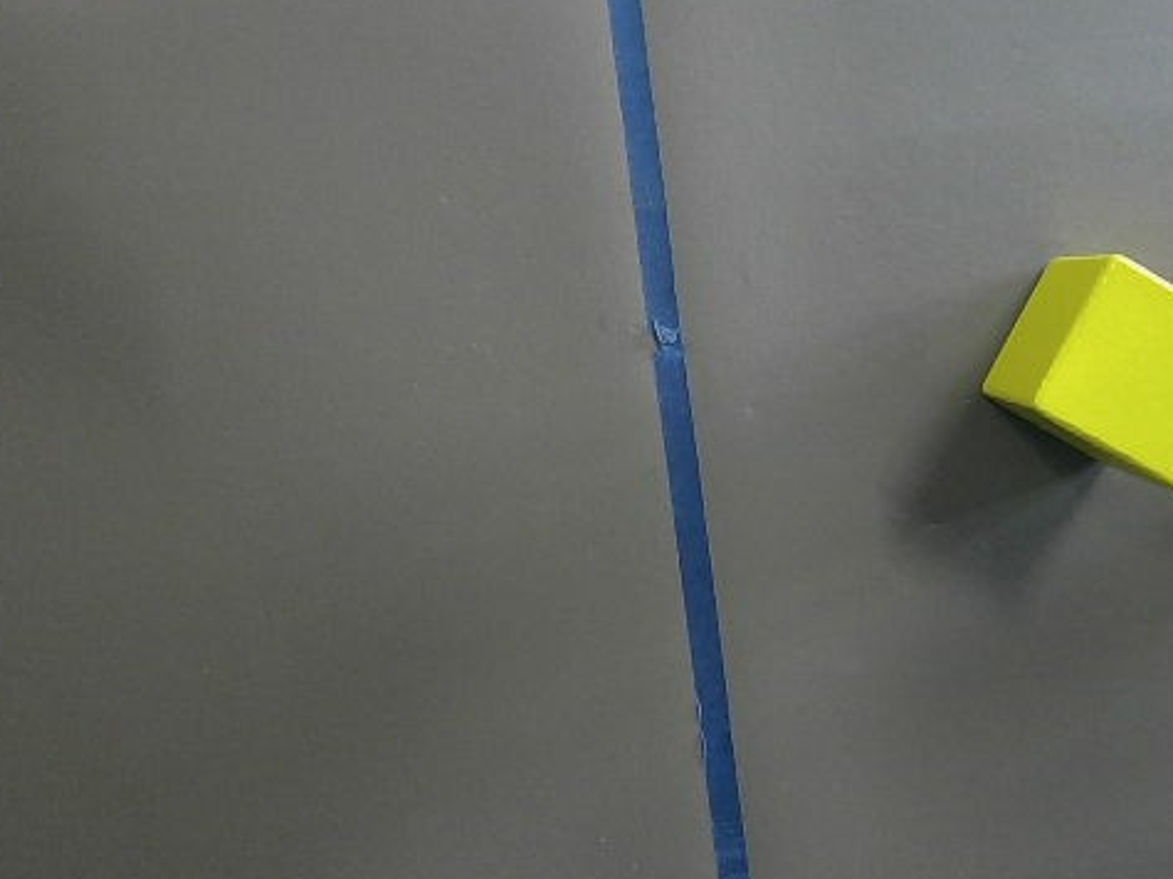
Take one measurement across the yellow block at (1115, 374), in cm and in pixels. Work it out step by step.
Physical size ≈ 5.0 cm
Edges: (1076, 443), (1167, 284)
Apparent size = √((1167 − 1076)² + (443 − 284)²) = 183 px
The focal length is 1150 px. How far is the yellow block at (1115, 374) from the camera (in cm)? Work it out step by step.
Depth = focal length × physical size / apparent size = 1150 × 5.0 / 183 = 31.4 cm
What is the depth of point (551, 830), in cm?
36.1
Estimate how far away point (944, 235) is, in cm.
35.8
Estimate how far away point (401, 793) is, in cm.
35.7
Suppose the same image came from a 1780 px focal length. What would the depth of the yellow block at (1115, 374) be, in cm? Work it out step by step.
Depth = focal length × physical size / apparent size = 1780 × 5.0 / 183 = 48.6 cm
